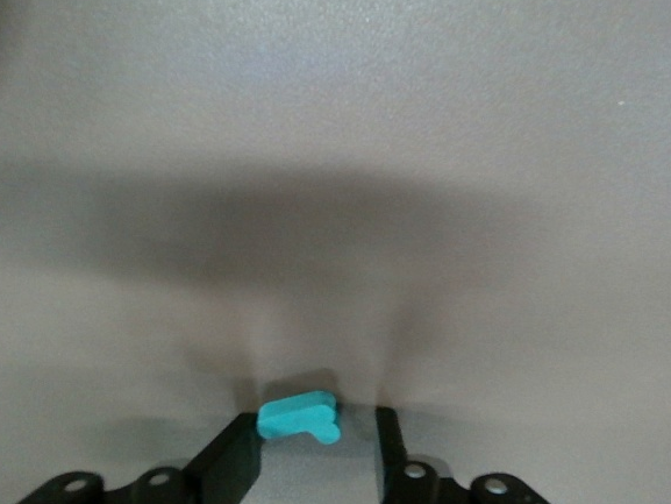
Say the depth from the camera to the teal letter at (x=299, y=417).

0.140 m.

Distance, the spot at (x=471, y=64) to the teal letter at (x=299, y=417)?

0.113 m.

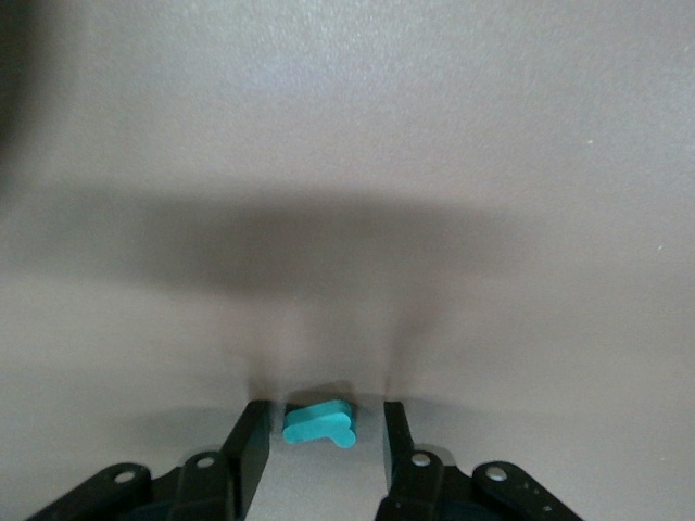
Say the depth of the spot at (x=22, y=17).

0.109 m.

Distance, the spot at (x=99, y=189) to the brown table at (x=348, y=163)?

0.075 m.

